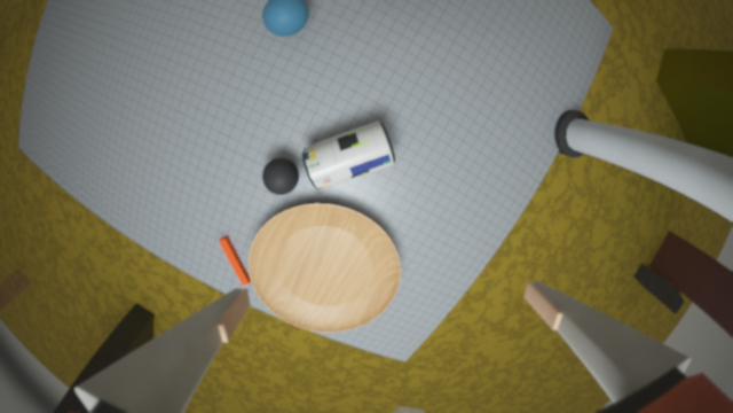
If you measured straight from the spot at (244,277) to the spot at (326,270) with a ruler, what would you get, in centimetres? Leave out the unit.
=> 15.8
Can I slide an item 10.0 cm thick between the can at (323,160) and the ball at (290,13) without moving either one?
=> Yes.
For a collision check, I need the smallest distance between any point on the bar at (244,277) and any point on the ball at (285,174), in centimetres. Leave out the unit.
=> 13.6
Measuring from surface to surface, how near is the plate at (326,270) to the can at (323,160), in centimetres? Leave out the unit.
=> 2.5
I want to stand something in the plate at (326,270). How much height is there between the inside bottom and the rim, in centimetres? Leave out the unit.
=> 2.5
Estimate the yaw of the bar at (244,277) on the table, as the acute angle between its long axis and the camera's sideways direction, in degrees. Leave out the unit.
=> 73
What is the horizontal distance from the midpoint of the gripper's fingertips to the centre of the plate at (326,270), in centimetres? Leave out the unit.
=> 22.8
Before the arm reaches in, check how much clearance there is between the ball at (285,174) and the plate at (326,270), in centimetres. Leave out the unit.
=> 2.4
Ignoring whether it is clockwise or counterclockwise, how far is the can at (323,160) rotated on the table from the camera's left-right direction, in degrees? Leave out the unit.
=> 19
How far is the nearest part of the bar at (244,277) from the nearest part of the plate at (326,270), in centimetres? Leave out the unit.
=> 1.9
